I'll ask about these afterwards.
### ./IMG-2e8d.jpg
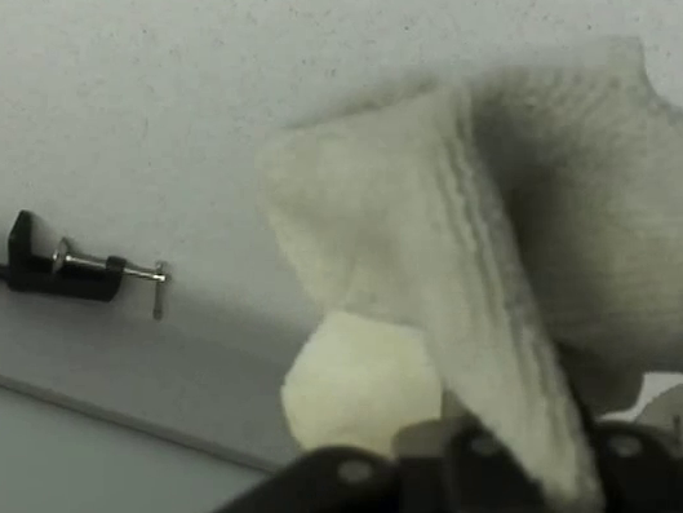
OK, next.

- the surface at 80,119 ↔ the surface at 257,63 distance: 134 mm
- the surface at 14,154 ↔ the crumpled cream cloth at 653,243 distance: 595 mm
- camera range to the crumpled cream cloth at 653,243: 154 mm
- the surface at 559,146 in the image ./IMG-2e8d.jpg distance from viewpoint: 157 mm
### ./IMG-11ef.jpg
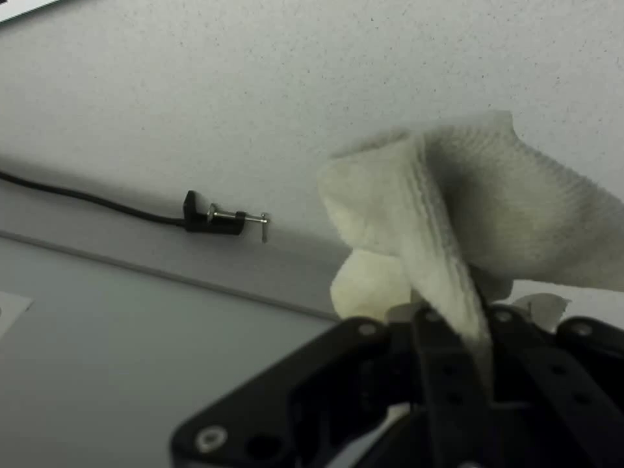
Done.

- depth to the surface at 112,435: 518 mm
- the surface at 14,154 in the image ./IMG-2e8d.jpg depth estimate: 672 mm
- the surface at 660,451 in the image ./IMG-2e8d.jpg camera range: 127 mm
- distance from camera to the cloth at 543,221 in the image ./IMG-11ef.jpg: 142 mm
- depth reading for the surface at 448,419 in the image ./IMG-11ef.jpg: 80 mm
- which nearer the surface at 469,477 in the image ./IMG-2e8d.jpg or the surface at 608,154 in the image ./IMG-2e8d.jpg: the surface at 469,477 in the image ./IMG-2e8d.jpg
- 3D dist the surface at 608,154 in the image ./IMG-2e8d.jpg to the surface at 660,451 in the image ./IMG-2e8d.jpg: 52 mm
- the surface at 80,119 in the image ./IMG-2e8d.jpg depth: 649 mm
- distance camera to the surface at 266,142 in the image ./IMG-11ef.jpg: 618 mm
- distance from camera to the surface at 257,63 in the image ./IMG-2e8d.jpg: 610 mm
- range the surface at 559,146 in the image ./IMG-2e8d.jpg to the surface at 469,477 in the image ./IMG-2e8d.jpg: 63 mm
